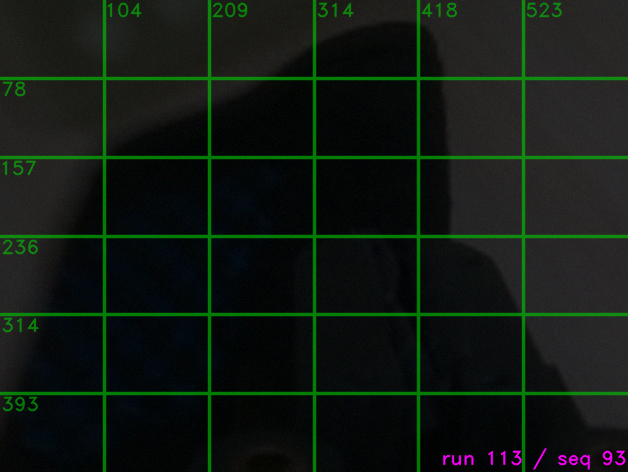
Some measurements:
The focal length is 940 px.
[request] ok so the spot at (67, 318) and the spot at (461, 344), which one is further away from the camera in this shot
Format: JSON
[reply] {"value": "spot at (67, 318)"}
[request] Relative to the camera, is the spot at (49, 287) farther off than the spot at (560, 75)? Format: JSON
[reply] {"value": false}
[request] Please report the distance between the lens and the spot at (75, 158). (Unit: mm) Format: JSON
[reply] {"value_mm": 179}
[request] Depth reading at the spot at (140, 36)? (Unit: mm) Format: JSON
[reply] {"value_mm": 170}
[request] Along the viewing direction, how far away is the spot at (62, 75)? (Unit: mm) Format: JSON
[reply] {"value_mm": 167}
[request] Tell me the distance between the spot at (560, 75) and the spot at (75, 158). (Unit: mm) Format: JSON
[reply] {"value_mm": 96}
